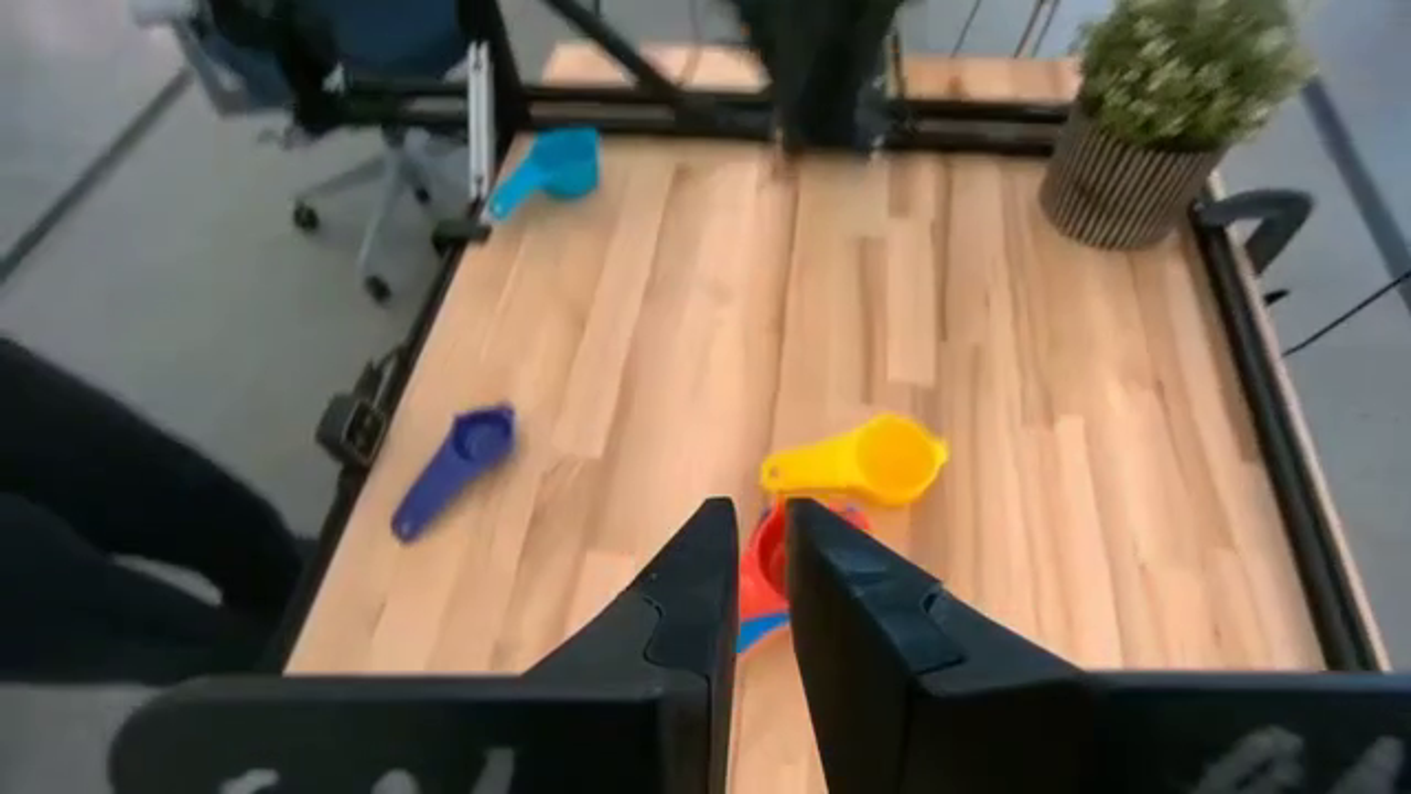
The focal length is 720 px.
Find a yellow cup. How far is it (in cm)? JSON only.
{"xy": [878, 462], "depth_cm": 53.0}
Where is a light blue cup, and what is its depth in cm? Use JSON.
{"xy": [556, 168], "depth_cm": 74.4}
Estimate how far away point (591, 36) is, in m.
0.724
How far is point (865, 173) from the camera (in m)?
0.768
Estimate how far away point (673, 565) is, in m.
0.080
